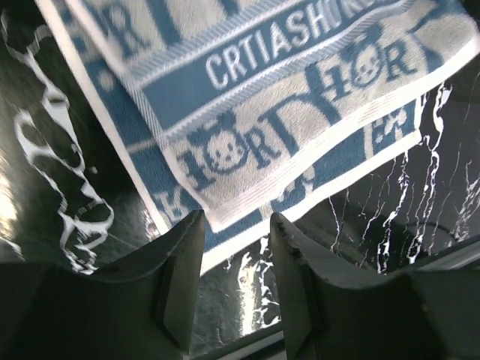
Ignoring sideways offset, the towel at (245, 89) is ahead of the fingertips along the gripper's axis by 74 mm.
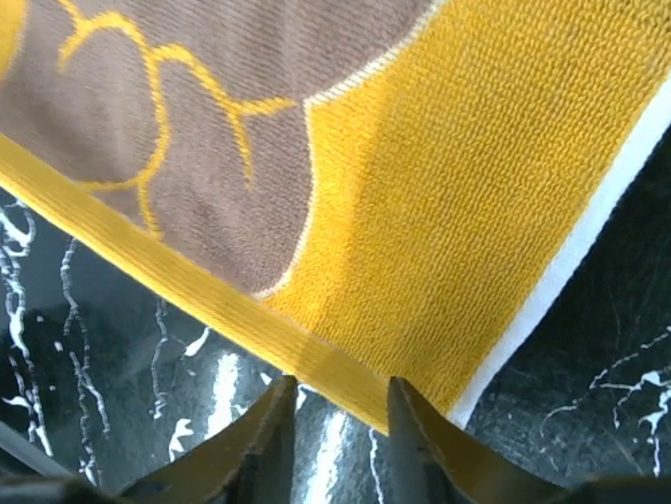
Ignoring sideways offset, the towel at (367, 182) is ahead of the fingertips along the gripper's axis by 35 mm.
